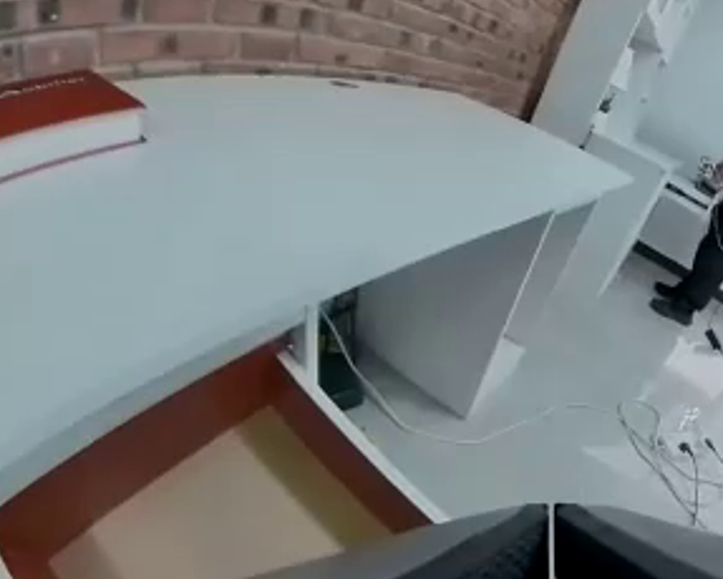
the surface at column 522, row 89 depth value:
138 centimeters
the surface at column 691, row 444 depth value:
92 centimeters
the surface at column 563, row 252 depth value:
95 centimeters
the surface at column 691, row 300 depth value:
155 centimeters
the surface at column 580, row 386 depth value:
115 centimeters
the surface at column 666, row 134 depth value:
184 centimeters
